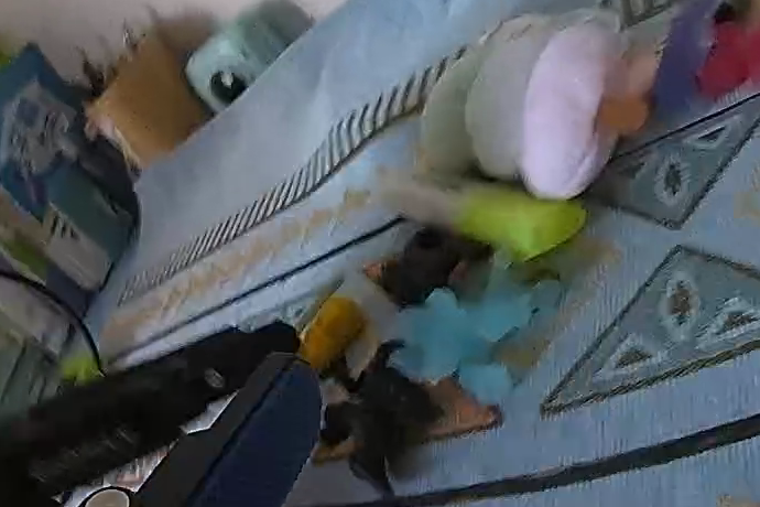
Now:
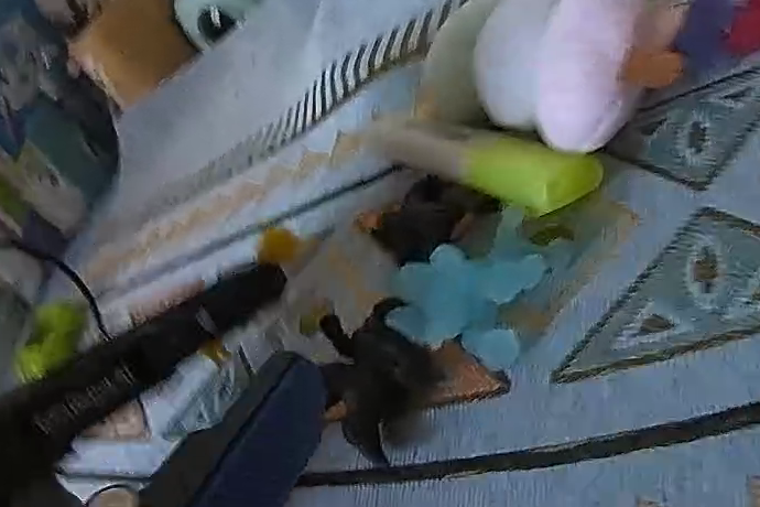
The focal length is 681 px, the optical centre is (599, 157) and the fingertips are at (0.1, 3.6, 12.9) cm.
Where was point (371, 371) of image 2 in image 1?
[376, 409]
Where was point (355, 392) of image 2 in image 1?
[361, 430]
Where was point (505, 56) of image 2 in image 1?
[492, 110]
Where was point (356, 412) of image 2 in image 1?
[363, 449]
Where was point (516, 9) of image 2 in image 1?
[502, 64]
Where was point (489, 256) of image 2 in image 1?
[481, 299]
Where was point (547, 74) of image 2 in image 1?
[530, 125]
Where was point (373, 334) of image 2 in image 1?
[377, 375]
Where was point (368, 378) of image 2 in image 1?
[373, 416]
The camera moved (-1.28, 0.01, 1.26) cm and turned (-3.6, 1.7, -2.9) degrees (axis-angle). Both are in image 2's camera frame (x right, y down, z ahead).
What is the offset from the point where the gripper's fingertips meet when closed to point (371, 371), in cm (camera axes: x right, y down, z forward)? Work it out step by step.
Match in image 1: (376, 409)
Lens distortion: too large to triangulate
Depth ≈ 18.5 cm
Right of the camera ≈ -6.7 cm
Down from the camera ≈ 6.3 cm
Offset = (right, down, depth) − fingertips = (-6.7, 6.3, 18.5) − (0.1, 3.6, 12.9) = (-6.8, 2.7, 5.6) cm
Would closing now pinch that exact spot? no
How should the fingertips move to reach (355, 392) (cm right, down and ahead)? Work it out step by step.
Match in image 1: (361, 430)
Lens distortion: too large to triangulate
Depth ≈ 18.3 cm
Right of the camera ≈ -7.2 cm
Down from the camera ≈ 6.9 cm
Offset = (right, down, depth) − fingertips = (-7.2, 6.9, 18.3) − (0.1, 3.6, 12.9) = (-7.3, 3.3, 5.4) cm
Would closing now pinch that exact spot? no
